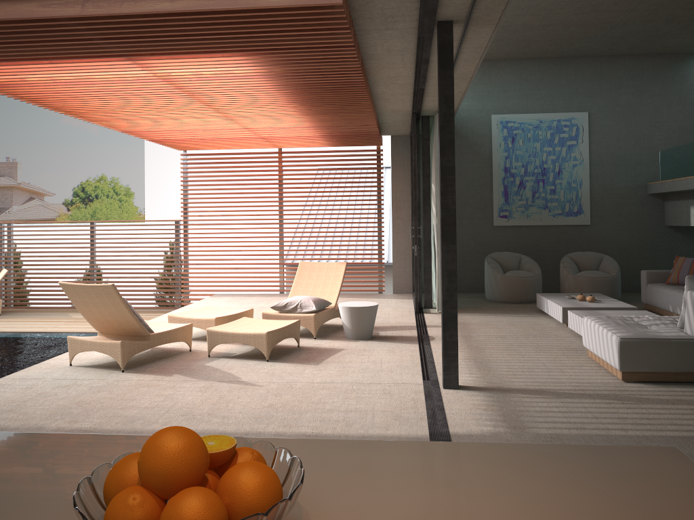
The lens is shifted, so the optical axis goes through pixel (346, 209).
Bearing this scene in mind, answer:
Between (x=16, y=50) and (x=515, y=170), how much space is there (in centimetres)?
842

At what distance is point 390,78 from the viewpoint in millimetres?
6767

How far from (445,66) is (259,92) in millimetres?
2458

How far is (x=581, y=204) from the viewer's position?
1087 centimetres

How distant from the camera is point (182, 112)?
7.65m

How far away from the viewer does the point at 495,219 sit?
36.1 ft

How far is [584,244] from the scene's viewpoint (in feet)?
35.7

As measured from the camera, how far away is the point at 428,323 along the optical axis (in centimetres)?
782

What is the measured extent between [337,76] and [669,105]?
7682mm

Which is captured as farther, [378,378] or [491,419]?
[378,378]

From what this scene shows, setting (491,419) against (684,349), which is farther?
(684,349)

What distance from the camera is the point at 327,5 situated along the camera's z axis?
3905mm

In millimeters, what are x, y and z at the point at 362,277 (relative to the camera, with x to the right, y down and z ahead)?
(301, 1275, 11307)

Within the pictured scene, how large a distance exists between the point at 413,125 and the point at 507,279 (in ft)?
9.75

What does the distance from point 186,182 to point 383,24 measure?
7.69 metres

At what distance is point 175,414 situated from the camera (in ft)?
14.0

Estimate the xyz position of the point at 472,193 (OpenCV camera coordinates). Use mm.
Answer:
(2314, -305, 11085)

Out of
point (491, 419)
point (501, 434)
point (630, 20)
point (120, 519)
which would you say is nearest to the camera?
point (120, 519)

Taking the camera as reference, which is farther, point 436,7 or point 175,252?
point 175,252

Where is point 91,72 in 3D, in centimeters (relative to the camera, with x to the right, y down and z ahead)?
(-237, -128, 557)

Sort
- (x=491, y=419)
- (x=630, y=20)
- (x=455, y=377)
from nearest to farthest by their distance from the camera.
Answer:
(x=491, y=419) → (x=455, y=377) → (x=630, y=20)

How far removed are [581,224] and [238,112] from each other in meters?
6.65

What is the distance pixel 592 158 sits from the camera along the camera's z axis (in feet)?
35.7
